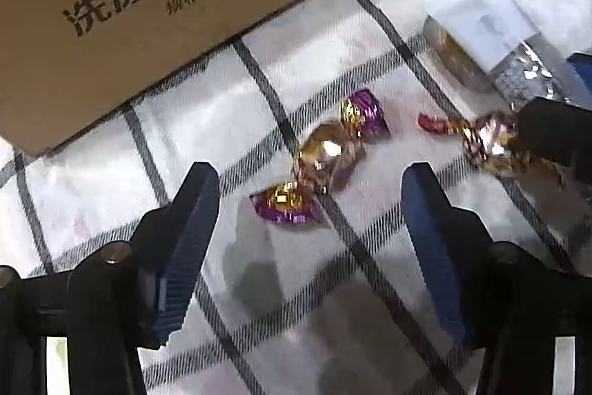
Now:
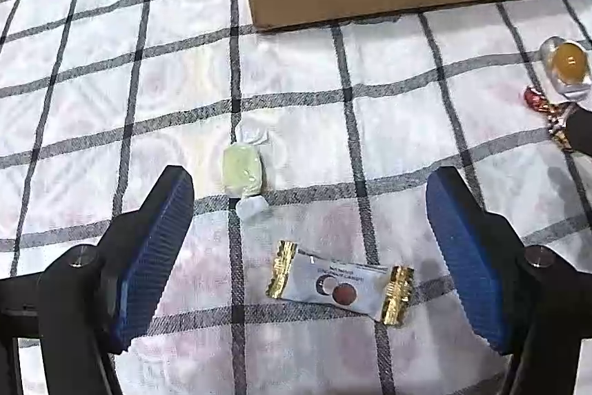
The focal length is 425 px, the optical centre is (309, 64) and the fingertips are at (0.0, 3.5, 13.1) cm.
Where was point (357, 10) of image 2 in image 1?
[146, 81]
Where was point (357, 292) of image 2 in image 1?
out of view
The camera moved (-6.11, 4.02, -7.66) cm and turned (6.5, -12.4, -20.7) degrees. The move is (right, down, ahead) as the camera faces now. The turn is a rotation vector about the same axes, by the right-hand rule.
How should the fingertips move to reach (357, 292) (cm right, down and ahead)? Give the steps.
In image 1: out of view, so can't triangulate
Estimated depth ~ 15.5 cm
Right of the camera ~ 1.9 cm
Down from the camera ~ 9.3 cm
From the fingertips = (right, down, depth) - fingertips = (1.9, 9.3, 15.5) - (0.0, 3.5, 13.1) = (1.9, 5.8, 2.4) cm
If I closed now, would that point be between the fingertips? no
